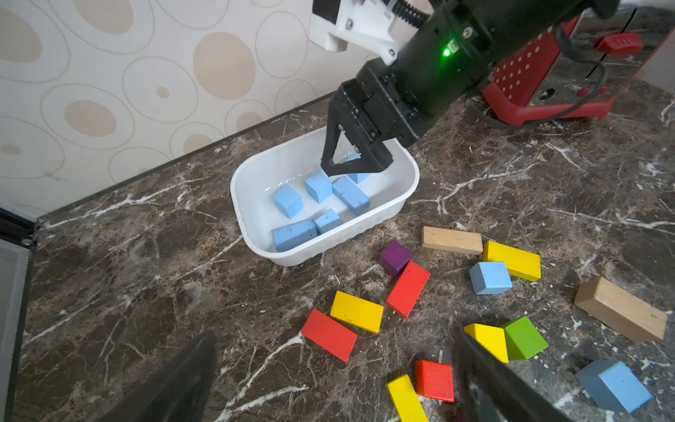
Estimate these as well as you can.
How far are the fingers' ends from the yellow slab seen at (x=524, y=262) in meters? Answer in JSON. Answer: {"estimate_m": 0.311}
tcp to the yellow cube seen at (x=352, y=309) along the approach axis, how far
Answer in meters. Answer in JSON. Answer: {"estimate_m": 0.140}
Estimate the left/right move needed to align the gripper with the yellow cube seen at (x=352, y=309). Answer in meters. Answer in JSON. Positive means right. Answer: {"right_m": 0.021}
